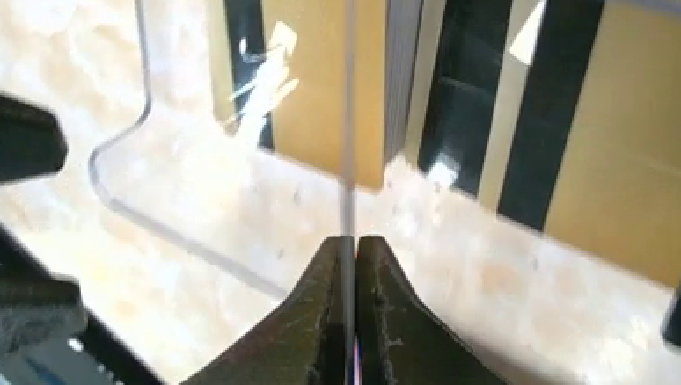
Prompt: Along the viewing direction, how far away is point column 512, row 92?
Response: Point column 512, row 92 lies at roughly 173mm from the camera.

Prompt: Along the viewing direction, how far away is point column 646, row 139?
Response: Point column 646, row 139 lies at roughly 156mm from the camera.

Prompt: Along the viewing direction, how far away is point column 625, row 102?
Response: Point column 625, row 102 lies at roughly 155mm from the camera.

Prompt: Along the viewing direction, how far away is point column 407, row 187?
Response: Point column 407, row 187 lies at roughly 223mm from the camera.

Prompt: Along the viewing direction, how far away is point column 101, row 74?
Response: Point column 101, row 74 lies at roughly 286mm from the camera.

Prompt: Along the viewing direction, how far away is point column 58, row 227?
Response: Point column 58, row 227 lies at roughly 373mm from the camera.

Prompt: depth from camera for point column 92, row 326
Response: The estimated depth of point column 92, row 326 from the camera is 412mm.

Prompt: how far apart point column 407, row 187 and point column 101, row 74
Response: distance from point column 407, row 187 to point column 101, row 74 is roughly 133mm

